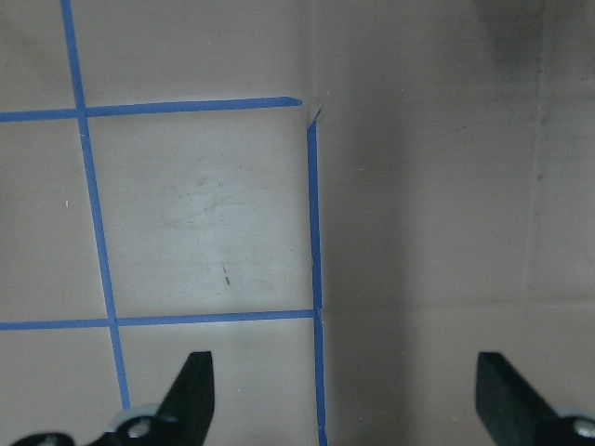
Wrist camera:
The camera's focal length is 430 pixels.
1. Distance from pixel (437, 258) to pixel (27, 341)? Measure in cm. Format: JSON
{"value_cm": 48.1}
2. Need depth of pixel (476, 178) from the camera. Measure in cm. Format: JSON
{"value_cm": 46.2}
3. How far into the scene is pixel (437, 258), counting from the camera? Measure in cm. Format: JSON
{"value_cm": 48.1}
4. Camera distance of pixel (201, 228)? Measure in cm. Format: JSON
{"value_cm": 47.1}
